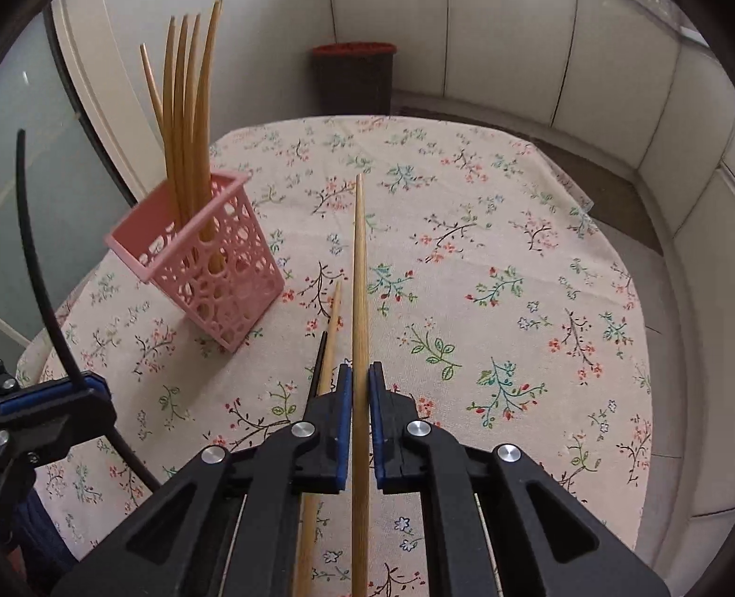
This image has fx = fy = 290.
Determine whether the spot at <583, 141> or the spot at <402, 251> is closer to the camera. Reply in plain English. Measured from the camera, the closer of the spot at <583, 141> and the spot at <402, 251> is the spot at <402, 251>.
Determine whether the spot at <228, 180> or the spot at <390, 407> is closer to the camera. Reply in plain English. Measured from the camera, the closer of the spot at <228, 180> and the spot at <390, 407> is the spot at <390, 407>.
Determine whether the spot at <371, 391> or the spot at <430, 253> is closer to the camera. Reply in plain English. Measured from the camera, the closer of the spot at <371, 391> and the spot at <430, 253> is the spot at <371, 391>.
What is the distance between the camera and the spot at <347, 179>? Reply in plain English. From where the picture was taken, the spot at <347, 179> is about 27.9 cm away.
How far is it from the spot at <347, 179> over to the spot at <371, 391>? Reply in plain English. Measured point to point, the spot at <347, 179> and the spot at <371, 391> are 23.8 cm apart.
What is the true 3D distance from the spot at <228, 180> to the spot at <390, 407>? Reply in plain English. The spot at <390, 407> lies at a distance from the spot at <228, 180> of about 13.8 cm.
